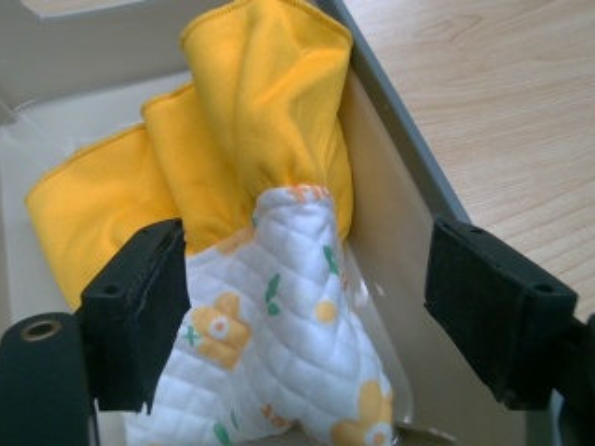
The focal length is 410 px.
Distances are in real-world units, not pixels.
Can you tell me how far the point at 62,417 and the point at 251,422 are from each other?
10.5cm

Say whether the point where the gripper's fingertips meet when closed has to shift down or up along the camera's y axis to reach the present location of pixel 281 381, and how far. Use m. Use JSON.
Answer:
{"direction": "down", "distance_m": 0.042}

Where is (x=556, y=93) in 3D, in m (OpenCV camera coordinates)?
(0.178, -0.089, 0.292)

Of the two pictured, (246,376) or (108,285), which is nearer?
(108,285)

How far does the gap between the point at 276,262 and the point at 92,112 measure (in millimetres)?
178

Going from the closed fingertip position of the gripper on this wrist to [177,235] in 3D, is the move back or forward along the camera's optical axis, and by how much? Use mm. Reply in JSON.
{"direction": "back", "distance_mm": 22}

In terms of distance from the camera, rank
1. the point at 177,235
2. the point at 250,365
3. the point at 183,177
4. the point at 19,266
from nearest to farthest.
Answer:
the point at 177,235 < the point at 250,365 < the point at 183,177 < the point at 19,266

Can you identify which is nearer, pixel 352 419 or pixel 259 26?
pixel 352 419

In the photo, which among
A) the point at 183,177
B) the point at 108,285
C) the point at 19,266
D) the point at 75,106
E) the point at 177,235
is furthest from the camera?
the point at 75,106

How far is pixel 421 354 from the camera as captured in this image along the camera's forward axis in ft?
0.58

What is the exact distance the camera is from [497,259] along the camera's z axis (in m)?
0.08

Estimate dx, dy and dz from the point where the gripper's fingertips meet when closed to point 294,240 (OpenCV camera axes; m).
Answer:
(-0.002, -0.002, 0.016)

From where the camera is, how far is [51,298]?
0.19 metres

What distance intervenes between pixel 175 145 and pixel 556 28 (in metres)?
0.31

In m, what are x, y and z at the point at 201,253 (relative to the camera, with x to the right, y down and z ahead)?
(-0.042, 0.013, 0.172)

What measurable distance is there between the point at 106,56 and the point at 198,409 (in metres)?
0.20

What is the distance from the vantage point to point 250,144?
13.4cm

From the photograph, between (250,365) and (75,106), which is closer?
(250,365)

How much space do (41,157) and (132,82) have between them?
0.239 ft

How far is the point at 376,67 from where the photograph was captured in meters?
0.16

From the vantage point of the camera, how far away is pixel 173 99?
0.591 ft

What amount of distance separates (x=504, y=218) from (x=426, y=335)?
0.11m

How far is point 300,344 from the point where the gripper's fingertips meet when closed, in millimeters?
31

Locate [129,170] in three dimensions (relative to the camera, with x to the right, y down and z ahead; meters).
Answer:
(-0.081, -0.025, 0.188)

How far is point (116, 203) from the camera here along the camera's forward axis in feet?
0.60

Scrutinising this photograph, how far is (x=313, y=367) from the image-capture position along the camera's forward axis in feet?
0.40

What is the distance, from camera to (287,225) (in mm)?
131
